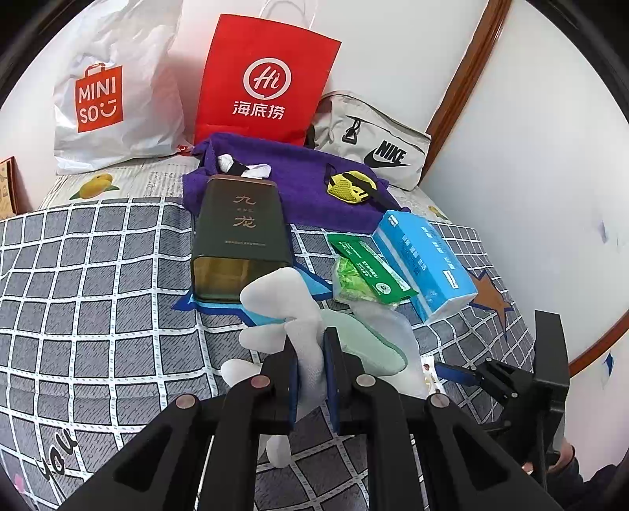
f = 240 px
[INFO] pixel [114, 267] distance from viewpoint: 0.18 metres.
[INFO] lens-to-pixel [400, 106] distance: 0.57 metres.
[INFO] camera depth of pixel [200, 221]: 0.18 metres.
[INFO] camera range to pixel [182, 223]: 0.24 metres.
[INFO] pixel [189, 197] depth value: 0.23 metres.
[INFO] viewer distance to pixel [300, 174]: 0.41 metres.
